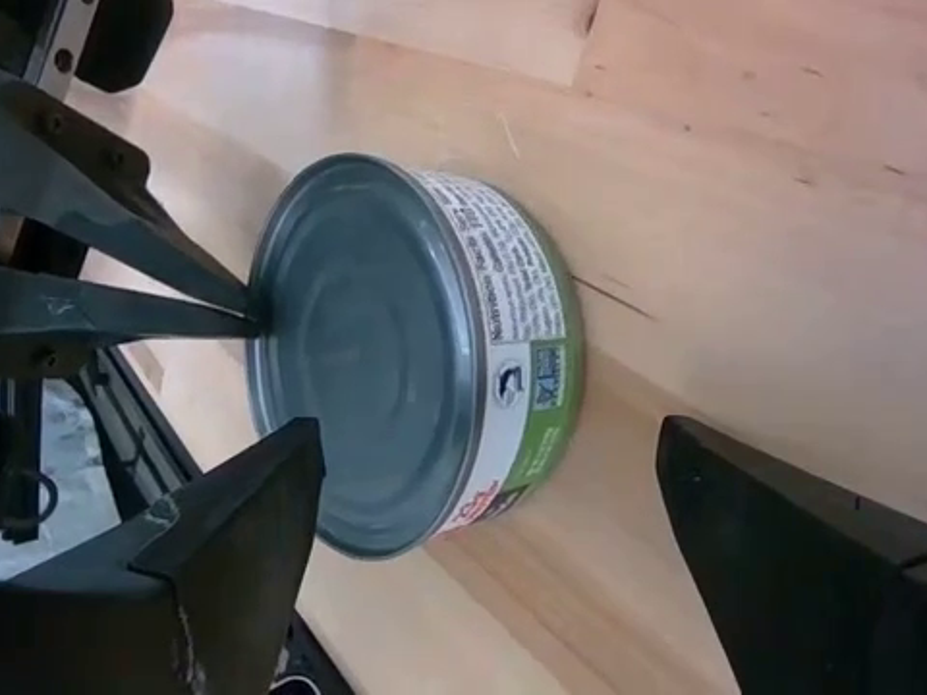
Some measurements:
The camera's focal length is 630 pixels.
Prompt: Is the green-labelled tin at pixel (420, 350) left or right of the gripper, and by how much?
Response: left: 1.5 centimeters

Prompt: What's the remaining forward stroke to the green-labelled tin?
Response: 1.5 centimeters

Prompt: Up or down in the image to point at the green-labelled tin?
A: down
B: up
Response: B: up

